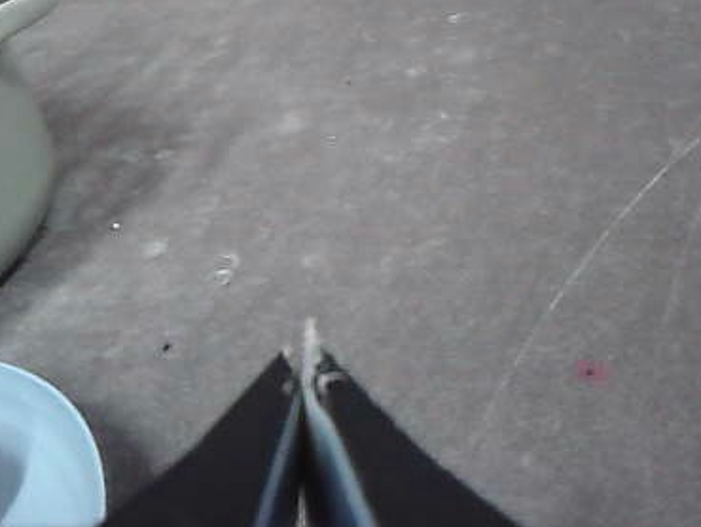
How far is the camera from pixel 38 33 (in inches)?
26.44

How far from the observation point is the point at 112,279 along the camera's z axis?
379 millimetres

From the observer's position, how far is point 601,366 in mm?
297

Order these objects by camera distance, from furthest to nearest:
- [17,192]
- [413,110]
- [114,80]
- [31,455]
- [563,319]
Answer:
[114,80]
[413,110]
[17,192]
[563,319]
[31,455]

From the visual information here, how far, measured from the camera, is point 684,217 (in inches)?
13.99

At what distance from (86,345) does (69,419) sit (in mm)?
69

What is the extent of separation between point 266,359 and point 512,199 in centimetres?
13.6

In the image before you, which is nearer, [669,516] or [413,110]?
[669,516]

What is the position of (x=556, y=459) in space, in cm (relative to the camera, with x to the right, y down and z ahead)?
(6.2, 5.9, 26.9)

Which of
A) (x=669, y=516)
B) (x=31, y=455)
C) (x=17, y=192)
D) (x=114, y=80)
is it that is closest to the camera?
(x=669, y=516)

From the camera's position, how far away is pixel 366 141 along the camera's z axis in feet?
1.472

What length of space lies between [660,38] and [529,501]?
0.333 metres

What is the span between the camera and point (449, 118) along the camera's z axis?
45.4cm

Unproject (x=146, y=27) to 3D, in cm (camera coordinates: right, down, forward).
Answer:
(-15.8, -18.3, 64.7)

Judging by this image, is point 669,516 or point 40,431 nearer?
point 669,516

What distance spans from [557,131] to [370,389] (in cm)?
19.1

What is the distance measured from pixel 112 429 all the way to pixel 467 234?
0.165 m

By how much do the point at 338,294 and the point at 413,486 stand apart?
0.258 metres

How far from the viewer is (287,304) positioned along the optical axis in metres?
0.348

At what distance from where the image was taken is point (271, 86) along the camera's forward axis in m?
0.525

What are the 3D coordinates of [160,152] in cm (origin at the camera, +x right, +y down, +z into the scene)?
(-10.7, -6.2, 47.3)

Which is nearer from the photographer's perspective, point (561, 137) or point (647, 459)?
point (647, 459)

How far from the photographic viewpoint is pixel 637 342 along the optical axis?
30.4cm
